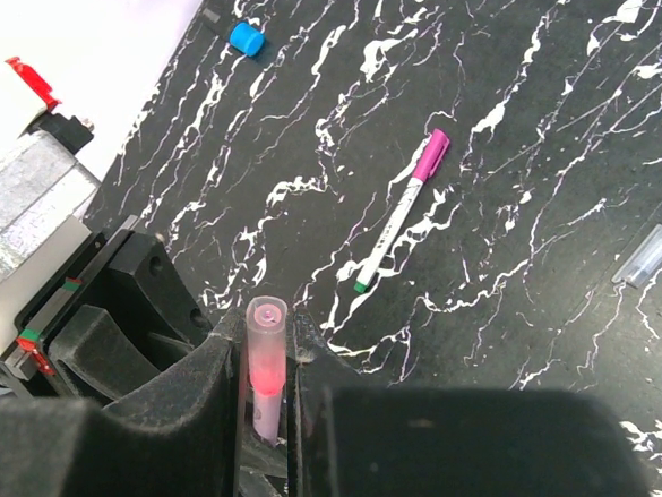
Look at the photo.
Find the distance between the magenta cap at pixel 430,156 and the blue cap at pixel 244,37. Use a full sentence.
Answer:
The 3D distance between the magenta cap at pixel 430,156 and the blue cap at pixel 244,37 comes to 0.246 m.
How much is the distance from pixel 500,341 to pixel 156,465? Use a full sentence.
Answer:
The real-world distance between pixel 500,341 and pixel 156,465 is approximately 0.332 m.
Which is closest to the camera between pixel 565,176 and pixel 397,202? Use a full sentence.
Answer:
Between pixel 565,176 and pixel 397,202, the one closer to the camera is pixel 565,176.
Find the distance between the blue cap at pixel 244,37 and the camera. Use a full sentence.
Answer:
Relative to the camera, the blue cap at pixel 244,37 sits at a depth of 0.501 m.
What's the extra depth of the magenta cap at pixel 430,156 beyond pixel 156,465? Use a full sentence.
Answer:
Measured from the camera, the magenta cap at pixel 430,156 sits behind pixel 156,465 by 0.342 m.
What depth would a depth sensor at the camera report for pixel 560,330? Use a full sentence.
Answer:
By my estimate, pixel 560,330 is 0.333 m from the camera.
